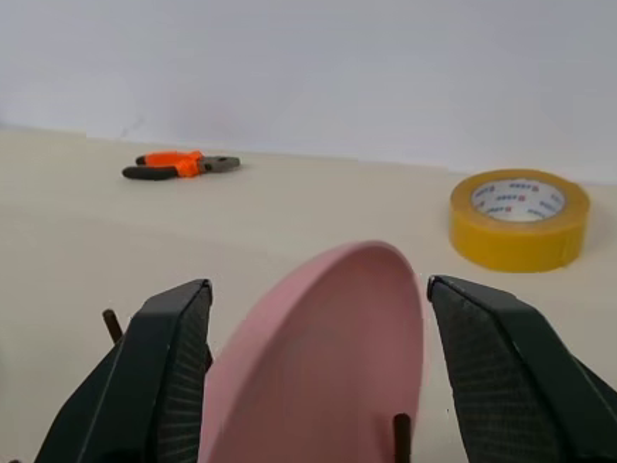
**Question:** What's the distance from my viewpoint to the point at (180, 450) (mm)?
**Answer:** Around 71 mm.

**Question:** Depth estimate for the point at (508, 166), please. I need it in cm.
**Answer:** Depth: 58.9 cm.

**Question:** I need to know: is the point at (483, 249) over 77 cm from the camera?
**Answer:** no

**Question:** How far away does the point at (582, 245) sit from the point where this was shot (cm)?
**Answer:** It's roughly 47.3 cm from the lens.

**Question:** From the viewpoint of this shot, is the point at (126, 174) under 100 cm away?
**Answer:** yes

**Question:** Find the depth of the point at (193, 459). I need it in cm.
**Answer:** The camera is 7.8 cm from the point at (193, 459).

